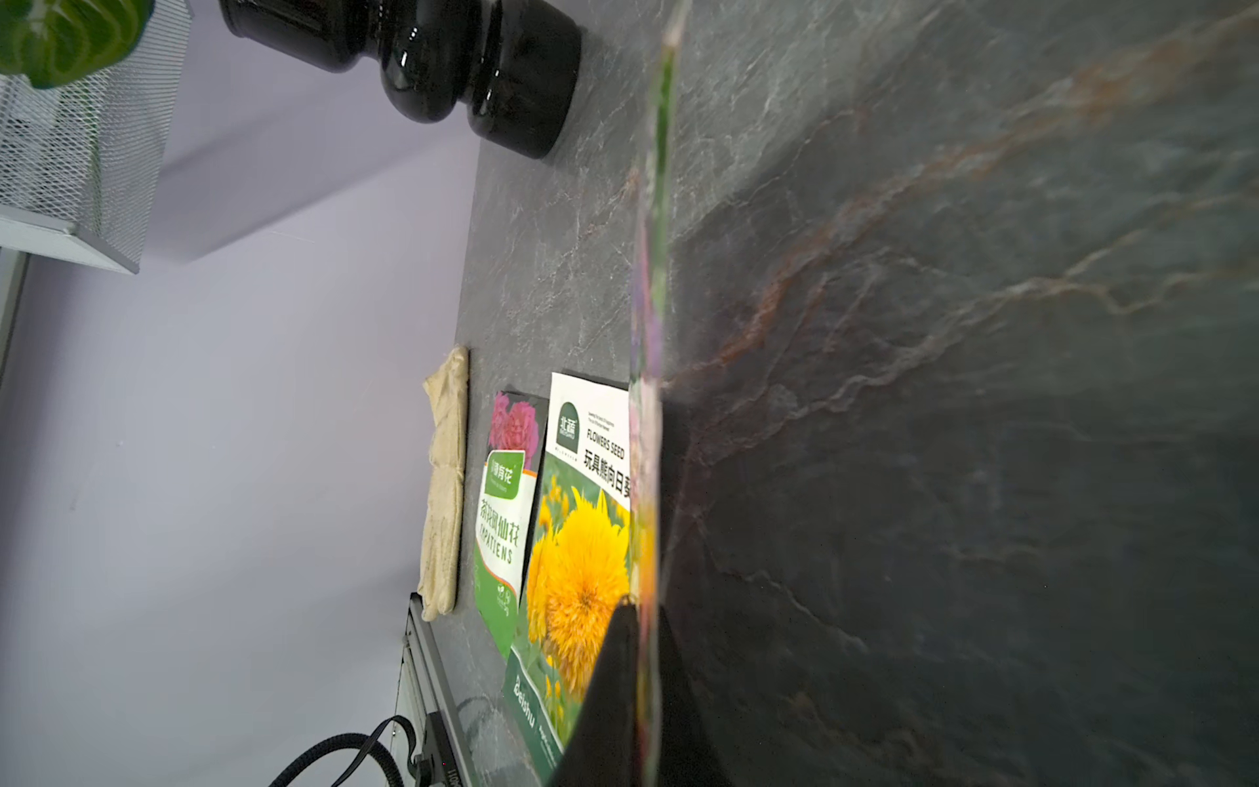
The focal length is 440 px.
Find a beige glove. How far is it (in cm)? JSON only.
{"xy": [448, 383], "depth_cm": 47.8}
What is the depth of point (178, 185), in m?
0.466
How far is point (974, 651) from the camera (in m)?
0.080
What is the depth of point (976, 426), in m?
0.084
